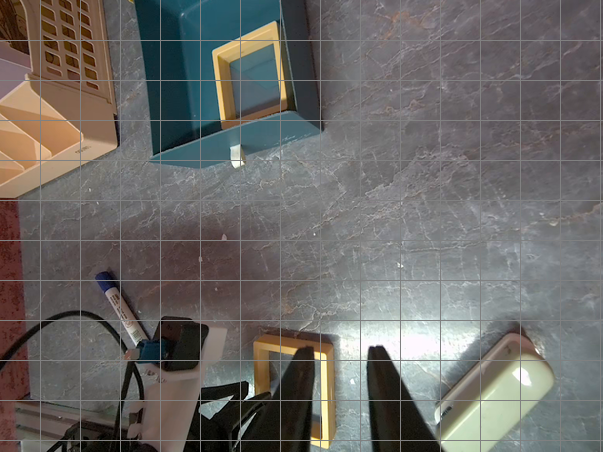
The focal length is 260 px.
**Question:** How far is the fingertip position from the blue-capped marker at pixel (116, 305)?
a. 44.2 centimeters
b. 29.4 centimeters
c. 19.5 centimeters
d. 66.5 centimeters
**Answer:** a

